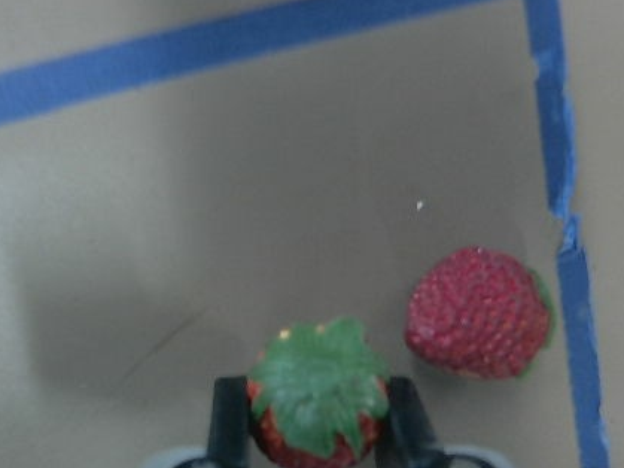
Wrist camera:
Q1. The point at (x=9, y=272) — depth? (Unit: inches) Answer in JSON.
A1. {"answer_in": 5.7}

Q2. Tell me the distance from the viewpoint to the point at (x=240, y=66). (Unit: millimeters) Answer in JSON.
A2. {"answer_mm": 154}

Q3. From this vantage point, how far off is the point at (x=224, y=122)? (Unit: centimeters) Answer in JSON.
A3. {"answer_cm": 15.5}

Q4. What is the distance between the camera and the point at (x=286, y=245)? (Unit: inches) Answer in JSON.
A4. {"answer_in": 6.5}

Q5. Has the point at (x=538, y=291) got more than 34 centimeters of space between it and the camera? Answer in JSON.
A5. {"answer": false}

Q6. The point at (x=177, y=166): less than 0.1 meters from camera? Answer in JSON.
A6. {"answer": false}

